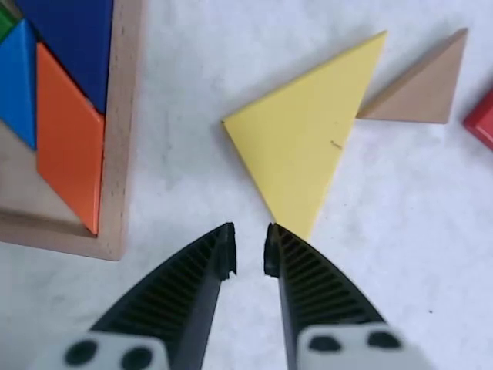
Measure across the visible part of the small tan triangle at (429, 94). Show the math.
Real size ≈ 2.3 cm
Edge pixels: (408, 68), (449, 117)
Size in the image = √((449 − 408)² + (117 − 68)²) = 64 px
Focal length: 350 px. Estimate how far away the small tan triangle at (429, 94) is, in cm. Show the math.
Distance from the camera = focal length × real size ÷ size in the image = 350 × 2.3 ÷ 64 = 12.6 cm
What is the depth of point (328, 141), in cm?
13.4
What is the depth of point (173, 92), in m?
0.136
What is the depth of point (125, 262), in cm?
15.9
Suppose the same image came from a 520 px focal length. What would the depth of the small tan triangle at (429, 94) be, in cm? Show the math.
Distance from the camera = focal length × real size ÷ size in the image = 520 × 2.3 ÷ 64 = 18.7 cm
